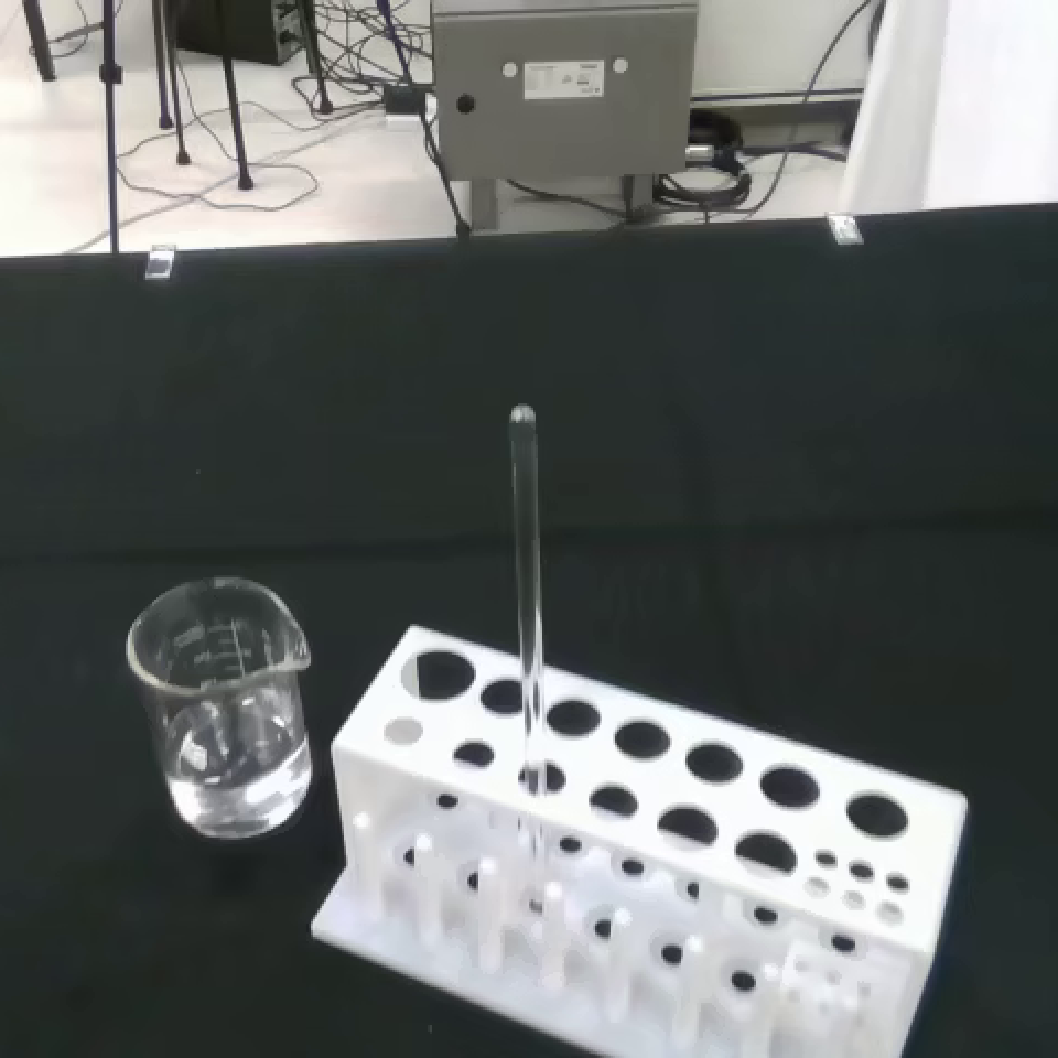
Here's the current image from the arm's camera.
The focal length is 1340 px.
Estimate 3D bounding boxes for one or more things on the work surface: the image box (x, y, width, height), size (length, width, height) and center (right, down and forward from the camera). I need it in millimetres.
glass beaker: [126, 577, 187, 261], [68, 68, 98], [-130, 80, 582] mm

